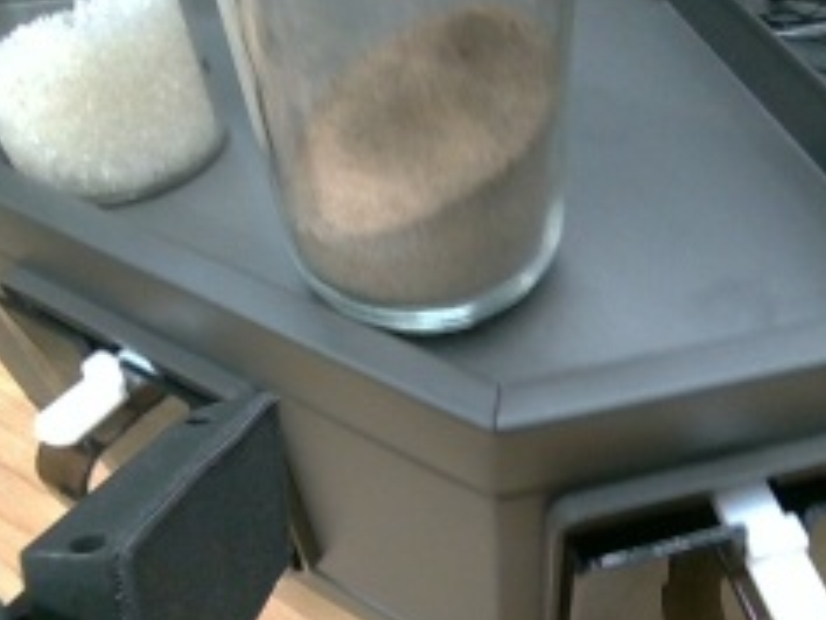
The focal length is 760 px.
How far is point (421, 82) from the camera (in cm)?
13.3
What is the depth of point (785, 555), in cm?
12.0
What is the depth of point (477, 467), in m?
0.116
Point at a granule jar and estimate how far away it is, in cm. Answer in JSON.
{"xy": [400, 57], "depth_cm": 13.0}
